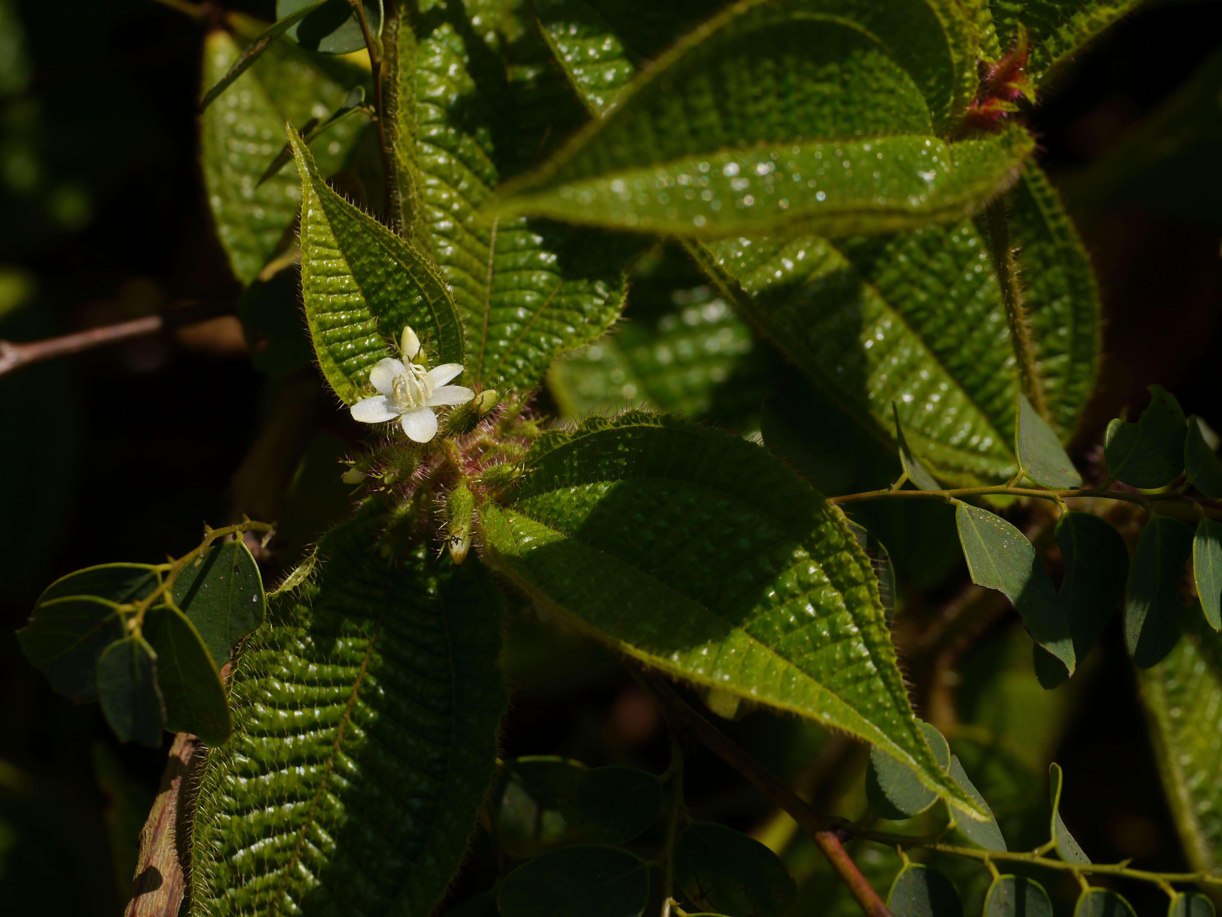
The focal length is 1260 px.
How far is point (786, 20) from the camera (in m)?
0.132
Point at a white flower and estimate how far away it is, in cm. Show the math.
Position in the image: (411, 393)
Endpoints: (352, 406), (469, 389)
Span in pixels = √((469 - 352)² + (406 - 389)²) = 118 px
True span ≈ 1.5 cm
Distance = focal length · true span / span in pixels = 1260 · 1.5 / 118 = 16.0 cm
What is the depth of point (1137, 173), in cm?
24.6
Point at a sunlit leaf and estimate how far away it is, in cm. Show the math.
Position in the image: (689, 581)
Endpoints: (528, 460), (972, 805)
Span in pixels = √((972 - 528)² + (805 - 460)²) = 562 px
True span ≈ 6.8 cm
Distance = focal length · true span / span in pixels = 1260 · 6.8 / 562 = 15.2 cm
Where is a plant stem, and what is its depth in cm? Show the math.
Position in the image: (1014, 303)
Endpoints: (992, 201), (1041, 416)
Span in pixels = √((1041 - 992)² + (416 - 201)²) = 221 px
True span ≈ 3.2 cm
Distance = focal length · true span / span in pixels = 1260 · 3.2 / 221 = 18.2 cm
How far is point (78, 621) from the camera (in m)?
0.147
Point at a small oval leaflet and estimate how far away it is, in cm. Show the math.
Position in the image: (1014, 576)
Endpoints: (961, 503), (1074, 664)
Span in pixels = √((1074 - 961)² + (664 - 503)²) = 197 px
True span ≈ 2.5 cm
Distance = focal length · true span / span in pixels = 1260 · 2.5 / 197 = 16.0 cm
